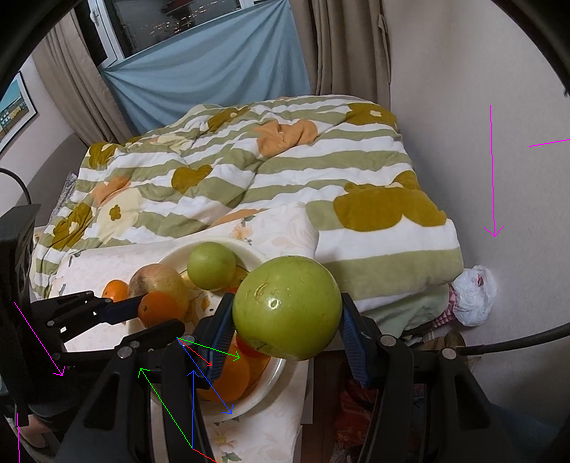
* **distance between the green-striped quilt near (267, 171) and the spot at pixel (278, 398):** 61 cm
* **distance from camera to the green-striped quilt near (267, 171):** 65 cm
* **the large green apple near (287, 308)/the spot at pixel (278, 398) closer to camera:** the large green apple near (287, 308)
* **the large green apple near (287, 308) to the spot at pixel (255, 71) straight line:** 141 cm
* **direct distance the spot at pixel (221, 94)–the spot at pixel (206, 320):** 147 cm
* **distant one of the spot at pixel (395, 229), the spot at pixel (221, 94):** the spot at pixel (221, 94)
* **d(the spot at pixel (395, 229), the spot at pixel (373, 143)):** 39 cm
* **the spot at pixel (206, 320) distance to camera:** 9 cm
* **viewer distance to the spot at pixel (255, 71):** 101 cm
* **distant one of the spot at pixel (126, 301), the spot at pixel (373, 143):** the spot at pixel (373, 143)
